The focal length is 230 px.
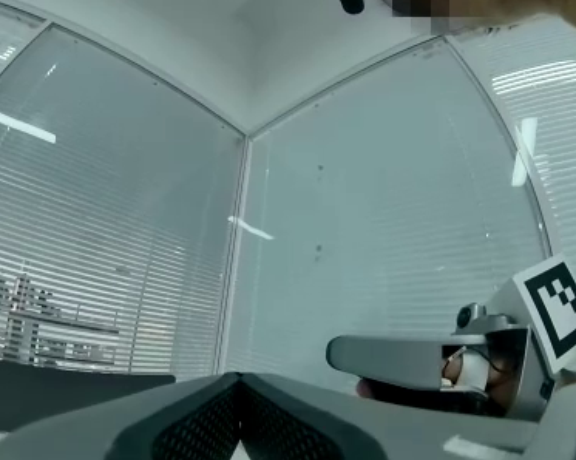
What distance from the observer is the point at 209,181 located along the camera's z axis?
1.080 metres

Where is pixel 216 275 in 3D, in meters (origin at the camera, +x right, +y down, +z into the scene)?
(-0.322, 0.207, 1.009)

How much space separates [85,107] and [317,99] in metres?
1.032

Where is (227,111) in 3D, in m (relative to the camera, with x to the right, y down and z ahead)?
(-0.323, -0.693, 1.261)

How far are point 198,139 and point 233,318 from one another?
88.7 cm

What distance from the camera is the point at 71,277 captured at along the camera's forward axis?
533mm

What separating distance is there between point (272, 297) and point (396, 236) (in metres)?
0.488

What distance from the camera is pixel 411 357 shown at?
11.8cm

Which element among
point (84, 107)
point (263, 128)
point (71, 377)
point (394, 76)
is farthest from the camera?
point (263, 128)

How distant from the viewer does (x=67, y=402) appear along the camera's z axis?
38.5 centimetres

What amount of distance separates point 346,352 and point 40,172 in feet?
3.146

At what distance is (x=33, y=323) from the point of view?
0.398 m

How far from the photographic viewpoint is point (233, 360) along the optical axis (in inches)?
34.34

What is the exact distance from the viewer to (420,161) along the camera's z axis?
71.3cm

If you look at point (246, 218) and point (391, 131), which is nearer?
point (391, 131)

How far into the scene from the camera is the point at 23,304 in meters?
0.390

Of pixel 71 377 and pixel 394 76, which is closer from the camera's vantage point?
pixel 71 377

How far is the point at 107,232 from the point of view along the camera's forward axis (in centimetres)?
66.0

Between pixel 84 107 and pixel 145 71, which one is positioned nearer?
pixel 84 107

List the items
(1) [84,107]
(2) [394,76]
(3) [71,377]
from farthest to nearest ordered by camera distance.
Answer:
(2) [394,76] > (1) [84,107] > (3) [71,377]

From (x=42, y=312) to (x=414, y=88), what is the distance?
4.888 ft

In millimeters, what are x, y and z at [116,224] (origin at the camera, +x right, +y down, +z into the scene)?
(-608, -35, 694)

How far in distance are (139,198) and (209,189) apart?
0.352 m
